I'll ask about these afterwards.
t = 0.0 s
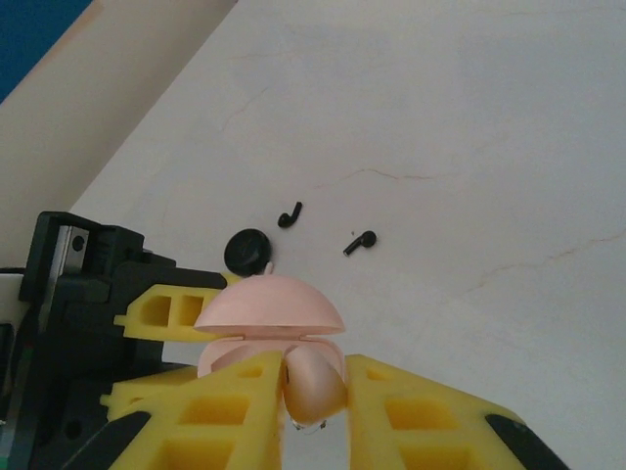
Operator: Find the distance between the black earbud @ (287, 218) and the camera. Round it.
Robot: 38 cm
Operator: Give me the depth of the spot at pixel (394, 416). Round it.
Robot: 7 cm
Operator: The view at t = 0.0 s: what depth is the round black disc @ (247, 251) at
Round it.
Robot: 37 cm
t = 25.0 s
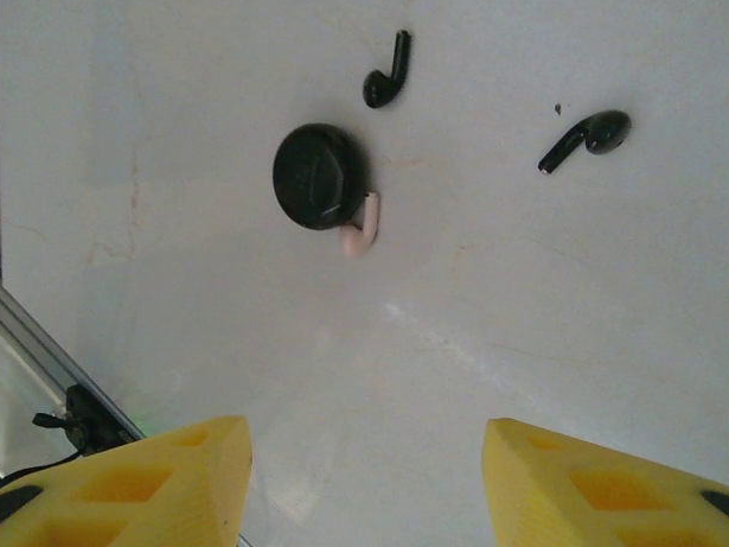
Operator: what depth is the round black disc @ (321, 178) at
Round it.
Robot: 21 cm
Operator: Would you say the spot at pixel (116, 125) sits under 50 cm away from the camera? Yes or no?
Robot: yes
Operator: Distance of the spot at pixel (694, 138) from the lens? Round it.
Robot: 15 cm
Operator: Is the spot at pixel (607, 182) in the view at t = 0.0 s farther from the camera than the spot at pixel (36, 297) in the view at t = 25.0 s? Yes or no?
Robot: no
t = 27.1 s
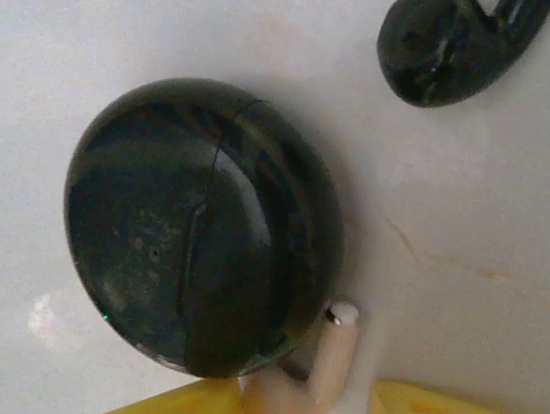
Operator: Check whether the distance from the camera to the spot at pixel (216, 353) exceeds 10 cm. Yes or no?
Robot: no
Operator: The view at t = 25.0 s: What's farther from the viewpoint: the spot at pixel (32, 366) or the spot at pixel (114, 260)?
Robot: the spot at pixel (32, 366)
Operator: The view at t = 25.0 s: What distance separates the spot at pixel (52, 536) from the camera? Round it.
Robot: 6 cm
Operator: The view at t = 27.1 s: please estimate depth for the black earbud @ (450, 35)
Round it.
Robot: 6 cm
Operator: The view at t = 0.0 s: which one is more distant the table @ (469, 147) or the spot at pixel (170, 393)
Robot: the table @ (469, 147)
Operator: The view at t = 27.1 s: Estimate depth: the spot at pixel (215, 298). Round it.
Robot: 7 cm
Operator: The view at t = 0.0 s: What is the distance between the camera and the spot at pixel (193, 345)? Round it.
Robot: 37 cm
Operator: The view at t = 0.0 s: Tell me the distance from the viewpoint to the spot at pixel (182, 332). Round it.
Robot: 13 cm
